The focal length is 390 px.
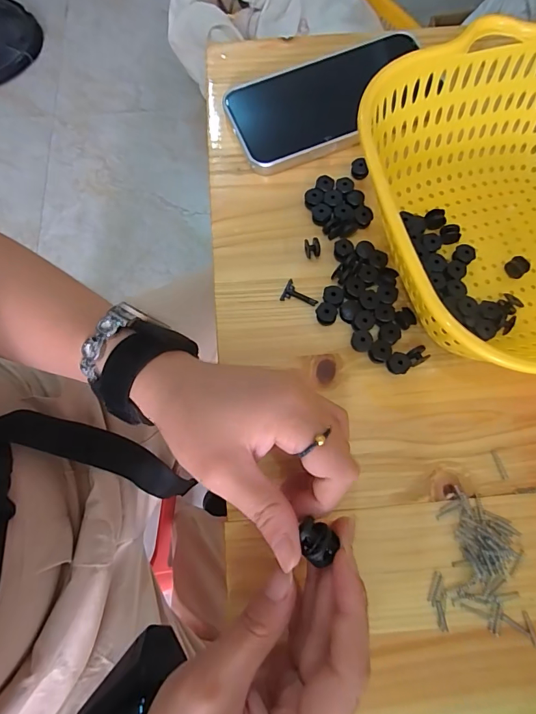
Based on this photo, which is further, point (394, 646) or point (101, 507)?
point (101, 507)

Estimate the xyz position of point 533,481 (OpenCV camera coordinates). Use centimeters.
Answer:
(16.2, 7.6, 23.6)

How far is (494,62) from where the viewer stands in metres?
0.239

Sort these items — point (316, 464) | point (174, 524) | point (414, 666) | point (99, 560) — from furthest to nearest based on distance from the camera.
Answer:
point (174, 524) > point (99, 560) > point (414, 666) > point (316, 464)

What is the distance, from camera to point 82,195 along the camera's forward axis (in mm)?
1280

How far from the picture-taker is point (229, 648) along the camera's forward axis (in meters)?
0.165

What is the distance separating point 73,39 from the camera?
1498mm

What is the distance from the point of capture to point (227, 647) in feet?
0.542

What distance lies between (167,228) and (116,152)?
350 millimetres

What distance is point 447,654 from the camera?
0.211 metres

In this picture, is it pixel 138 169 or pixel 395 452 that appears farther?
pixel 138 169

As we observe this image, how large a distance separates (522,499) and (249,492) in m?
0.171

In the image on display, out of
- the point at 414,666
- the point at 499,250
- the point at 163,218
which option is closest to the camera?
the point at 414,666

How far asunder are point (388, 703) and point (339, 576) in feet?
0.328

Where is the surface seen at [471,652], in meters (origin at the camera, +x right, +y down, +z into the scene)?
(0.110, 0.159, 0.211)

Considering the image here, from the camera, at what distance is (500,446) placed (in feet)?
0.795

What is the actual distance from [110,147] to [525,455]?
147.1cm

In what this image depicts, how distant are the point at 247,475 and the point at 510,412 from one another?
7.00 inches

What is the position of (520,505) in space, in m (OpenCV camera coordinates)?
(0.151, 0.088, 0.232)

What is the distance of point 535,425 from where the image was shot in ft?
0.804

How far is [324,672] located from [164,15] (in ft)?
6.420

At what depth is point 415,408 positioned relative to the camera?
0.818ft

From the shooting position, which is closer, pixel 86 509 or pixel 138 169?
pixel 86 509
